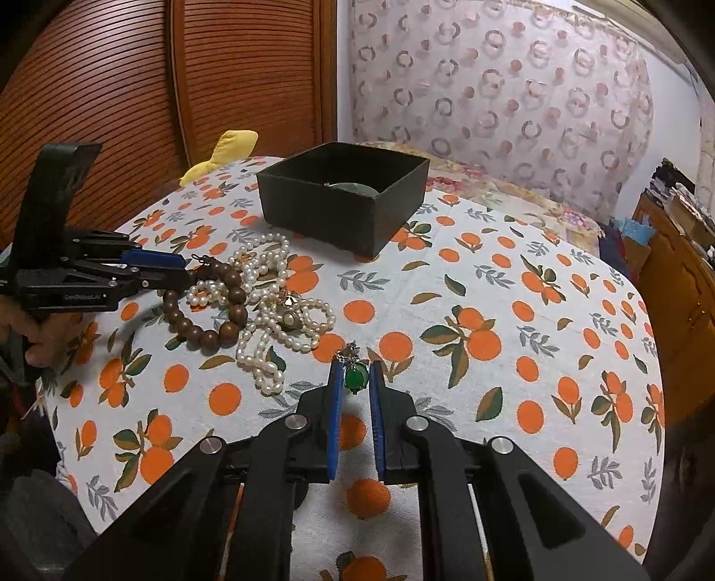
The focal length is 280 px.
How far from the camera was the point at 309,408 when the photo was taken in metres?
0.090

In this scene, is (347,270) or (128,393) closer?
(128,393)

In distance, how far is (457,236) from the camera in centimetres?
25.7

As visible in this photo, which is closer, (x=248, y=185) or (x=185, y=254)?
(x=185, y=254)

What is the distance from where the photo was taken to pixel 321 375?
15.5cm

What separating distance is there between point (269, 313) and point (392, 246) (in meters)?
0.125

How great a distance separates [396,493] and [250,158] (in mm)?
540

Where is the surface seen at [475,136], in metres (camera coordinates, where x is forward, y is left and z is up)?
(1.594, -0.858, 1.187)

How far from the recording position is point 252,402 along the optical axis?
5.56 inches

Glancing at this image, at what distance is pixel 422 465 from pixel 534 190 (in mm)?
2183

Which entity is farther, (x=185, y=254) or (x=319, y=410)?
(x=185, y=254)

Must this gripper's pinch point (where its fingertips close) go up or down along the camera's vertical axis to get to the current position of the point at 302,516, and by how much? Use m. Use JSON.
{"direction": "down", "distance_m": 0.066}

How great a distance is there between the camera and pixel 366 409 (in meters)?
0.141

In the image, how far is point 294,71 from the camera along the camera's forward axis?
861 mm

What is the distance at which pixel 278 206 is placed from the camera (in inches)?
9.58

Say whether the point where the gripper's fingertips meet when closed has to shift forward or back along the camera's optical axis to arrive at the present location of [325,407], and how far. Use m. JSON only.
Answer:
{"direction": "back", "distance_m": 0.039}

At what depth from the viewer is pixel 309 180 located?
296 millimetres

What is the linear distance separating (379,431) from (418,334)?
0.104 metres

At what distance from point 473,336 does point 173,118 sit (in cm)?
99.5

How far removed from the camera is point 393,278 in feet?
0.695

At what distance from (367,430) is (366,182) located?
0.274m

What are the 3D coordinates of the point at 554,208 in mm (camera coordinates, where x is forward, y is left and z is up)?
(987, -929, 438)

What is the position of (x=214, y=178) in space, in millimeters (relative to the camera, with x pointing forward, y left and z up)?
(383, 237, 205)

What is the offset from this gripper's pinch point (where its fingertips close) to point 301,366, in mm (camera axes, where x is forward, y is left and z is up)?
(30, 34, -2)

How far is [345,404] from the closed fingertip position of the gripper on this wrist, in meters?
0.025

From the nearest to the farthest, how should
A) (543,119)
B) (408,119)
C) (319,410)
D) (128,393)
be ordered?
(319,410), (128,393), (543,119), (408,119)

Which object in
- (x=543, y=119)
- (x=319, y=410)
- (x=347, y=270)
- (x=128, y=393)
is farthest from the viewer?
(x=543, y=119)
